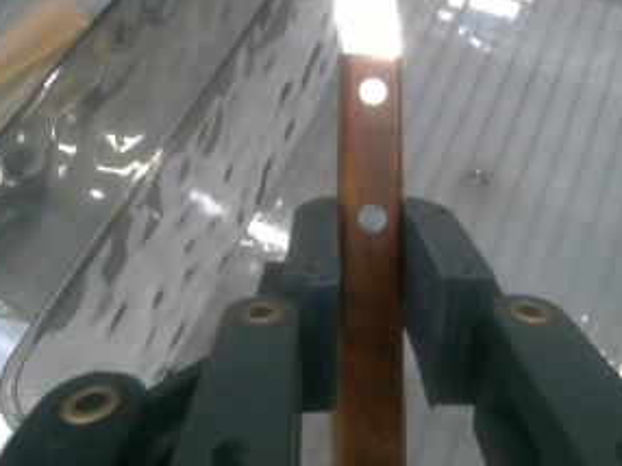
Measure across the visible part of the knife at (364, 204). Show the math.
Real size ≈ 1.1 cm
Edge pixels: (340, 204), (401, 204)
Size in pixels = 401 − 340 = 61 px
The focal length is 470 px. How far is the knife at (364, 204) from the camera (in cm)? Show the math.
Depth = focal length × real size ÷ size in pixels = 470 × 1.1 ÷ 61 = 8.5 cm
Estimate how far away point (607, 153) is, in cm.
19.3
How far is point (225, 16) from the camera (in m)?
0.188
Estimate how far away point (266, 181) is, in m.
0.186
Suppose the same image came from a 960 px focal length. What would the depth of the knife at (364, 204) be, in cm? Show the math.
Depth = focal length × real size ÷ size in pixels = 960 × 1.1 ÷ 61 = 17.3 cm
